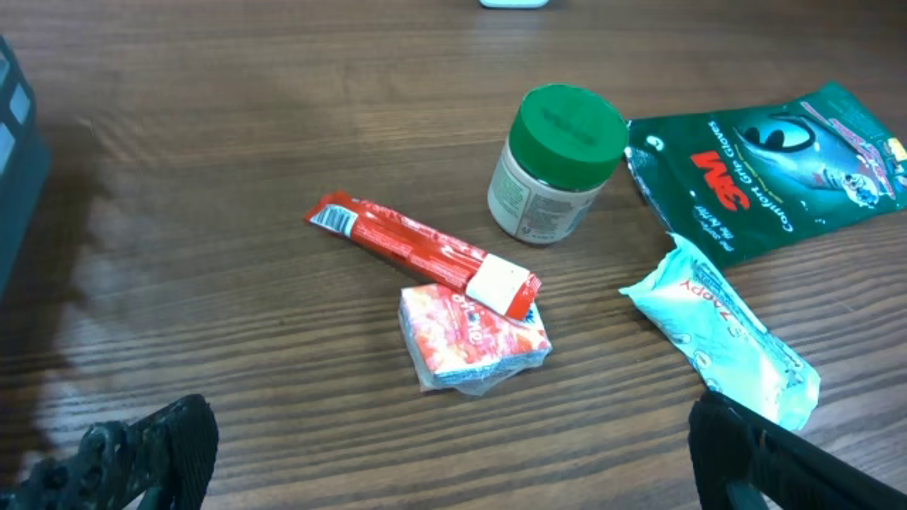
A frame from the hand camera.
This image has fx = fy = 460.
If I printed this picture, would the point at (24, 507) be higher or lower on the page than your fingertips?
In the picture, the point at (24, 507) appears lower than the fingertips.

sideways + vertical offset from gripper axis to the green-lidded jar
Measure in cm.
The horizontal and vertical correction to target the green-lidded jar is 5.8 cm right and 1.2 cm up.

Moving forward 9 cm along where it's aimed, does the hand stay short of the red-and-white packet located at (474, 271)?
Yes

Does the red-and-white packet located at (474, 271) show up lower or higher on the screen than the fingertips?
The red-and-white packet located at (474, 271) is higher in the camera image.

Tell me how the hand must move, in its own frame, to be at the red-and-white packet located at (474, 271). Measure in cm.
Measured from the fingertips in the gripper's frame, the red-and-white packet located at (474, 271) lies 1.1 cm right, 4.6 cm down and 15.2 cm forward.

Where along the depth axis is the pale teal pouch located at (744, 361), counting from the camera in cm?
From where the picture was taken, the pale teal pouch is about 27.0 cm away.

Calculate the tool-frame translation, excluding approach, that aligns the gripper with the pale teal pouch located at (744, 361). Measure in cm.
The sideways and vertical offset from the gripper's axis to the pale teal pouch located at (744, 361) is 17.2 cm right and 10.3 cm down.

